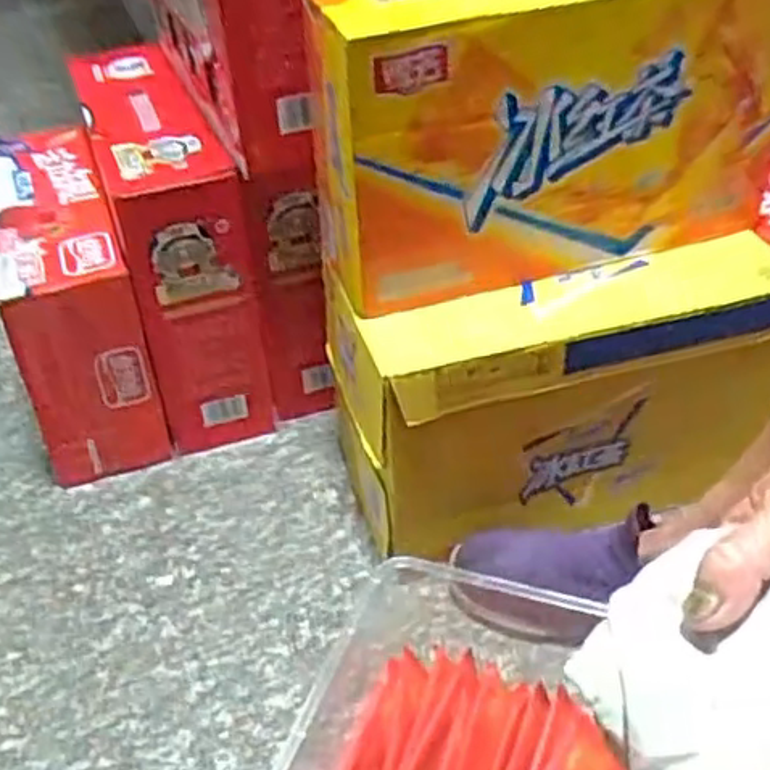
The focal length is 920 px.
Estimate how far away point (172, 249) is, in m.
0.944
